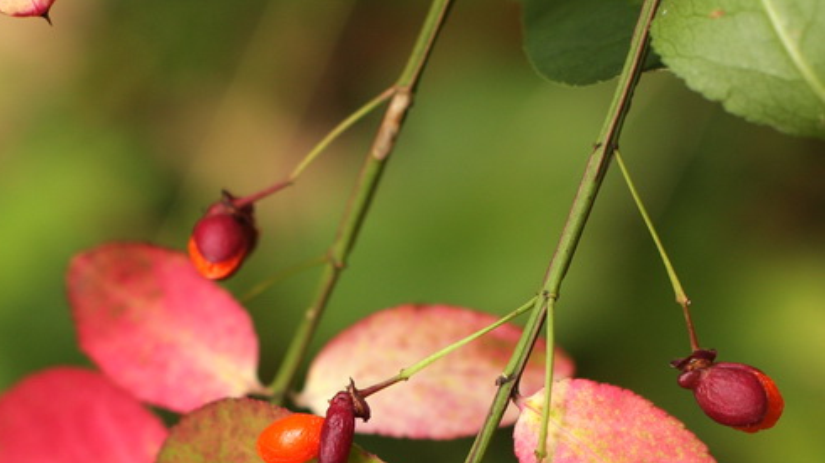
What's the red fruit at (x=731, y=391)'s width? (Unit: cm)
0.6 cm
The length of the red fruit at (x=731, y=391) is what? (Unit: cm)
1.1 cm
